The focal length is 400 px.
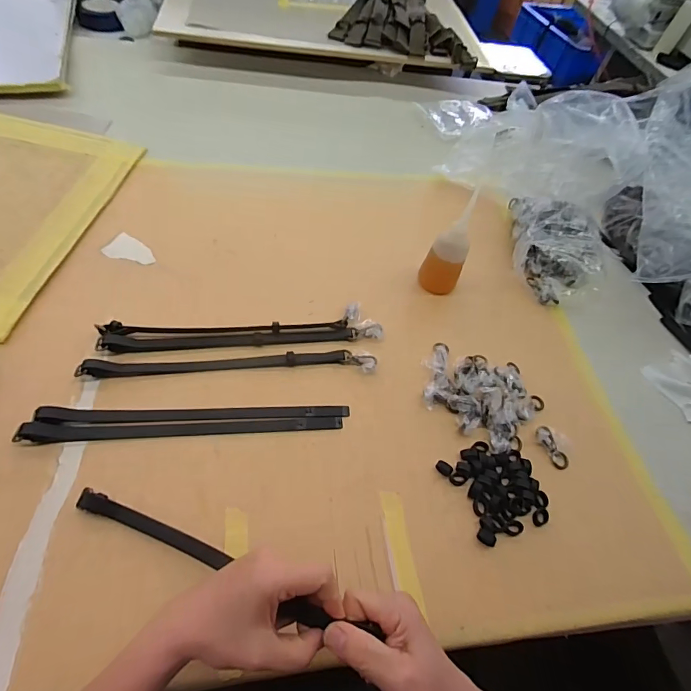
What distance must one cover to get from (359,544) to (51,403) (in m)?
0.398

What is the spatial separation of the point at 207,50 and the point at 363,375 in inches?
41.67

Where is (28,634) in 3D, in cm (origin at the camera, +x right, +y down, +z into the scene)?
(-28.2, 25.7, 35.9)

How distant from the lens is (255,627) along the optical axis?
0.287 m

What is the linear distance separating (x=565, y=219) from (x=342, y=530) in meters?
0.646

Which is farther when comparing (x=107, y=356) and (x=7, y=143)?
(x=7, y=143)

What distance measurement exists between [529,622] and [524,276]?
1.703ft

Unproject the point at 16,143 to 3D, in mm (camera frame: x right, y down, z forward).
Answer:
(-608, -373, 745)

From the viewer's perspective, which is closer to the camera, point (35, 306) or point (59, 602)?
point (59, 602)

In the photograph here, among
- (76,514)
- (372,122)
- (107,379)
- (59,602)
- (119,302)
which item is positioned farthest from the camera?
(372,122)

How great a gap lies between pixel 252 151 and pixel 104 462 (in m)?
0.846

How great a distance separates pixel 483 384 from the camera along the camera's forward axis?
0.565 metres

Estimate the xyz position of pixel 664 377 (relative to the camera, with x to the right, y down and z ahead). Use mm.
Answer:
(507, 51, 642)

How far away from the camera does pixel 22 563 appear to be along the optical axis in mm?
389

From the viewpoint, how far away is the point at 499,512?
474mm

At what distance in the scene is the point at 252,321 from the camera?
2.005ft

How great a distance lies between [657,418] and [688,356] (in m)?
0.129

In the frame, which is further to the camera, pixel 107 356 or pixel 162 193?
pixel 162 193

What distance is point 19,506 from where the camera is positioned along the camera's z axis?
416mm

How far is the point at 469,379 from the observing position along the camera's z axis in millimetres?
560

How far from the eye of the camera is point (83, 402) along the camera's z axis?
489 millimetres

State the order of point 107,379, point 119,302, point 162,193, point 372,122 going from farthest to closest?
point 372,122
point 162,193
point 119,302
point 107,379

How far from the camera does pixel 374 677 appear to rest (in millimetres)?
289
